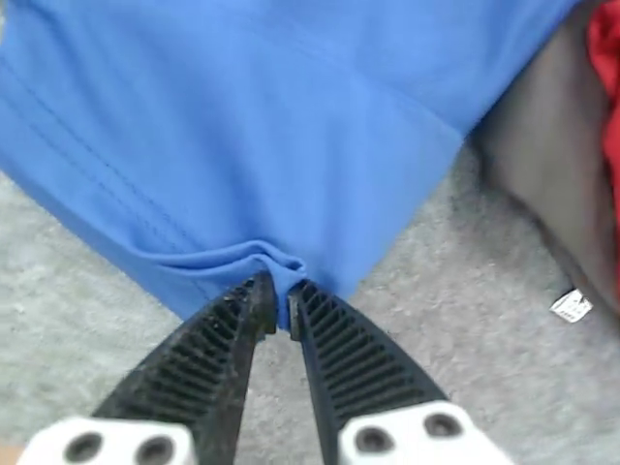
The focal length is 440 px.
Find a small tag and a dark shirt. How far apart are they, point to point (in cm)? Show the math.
Small tag: pixel (572, 306), depth: about 19.7 cm
Dark shirt: pixel (542, 185), depth: about 14.4 cm
Gap in the image plane: about 6.4 cm
Depth gap = 19.7 - 14.4 = 5.3 cm
Straight-line distance = sqrt(gap in the image plane^2 + depth gap^2) = sqrt(6.4^2 + 5.3^2) = 8.3 cm
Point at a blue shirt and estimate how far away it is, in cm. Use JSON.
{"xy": [253, 127], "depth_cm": 13.6}
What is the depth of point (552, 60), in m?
0.148
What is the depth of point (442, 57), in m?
0.146
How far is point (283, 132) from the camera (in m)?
0.140
